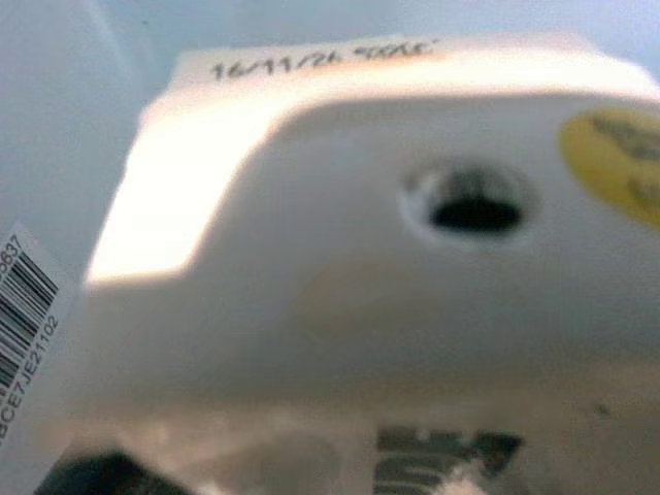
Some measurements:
**Question:** Depth order question: does the carton near (x=360, y=257) come after the spot at (x=464, y=417) going away from the camera?
**Answer:** yes

**Question:** the spot at (x=383, y=307) vs the spot at (x=628, y=315), which is further away
**Answer:** spot at (x=383, y=307)

**Question:** What distance separates the carton near (x=360, y=257) from the spot at (x=324, y=161) (meters)? Leave out the unit.
**Answer:** 0.02

**Question:** how far away is the spot at (x=324, y=161) from the camera in this shot
Give it in meters. Leave out the unit.
**Answer:** 0.07

